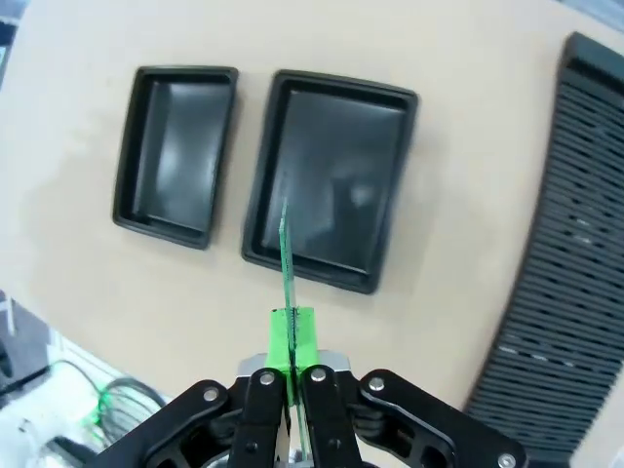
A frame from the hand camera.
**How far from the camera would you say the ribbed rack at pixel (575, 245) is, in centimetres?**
27.5 centimetres.

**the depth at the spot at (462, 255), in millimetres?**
322 millimetres.

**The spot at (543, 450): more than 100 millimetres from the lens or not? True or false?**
True.

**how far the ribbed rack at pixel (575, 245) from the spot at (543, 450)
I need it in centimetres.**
24.7 centimetres.

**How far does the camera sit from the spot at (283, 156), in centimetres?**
34.7 centimetres.

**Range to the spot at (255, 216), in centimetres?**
33.7 centimetres.

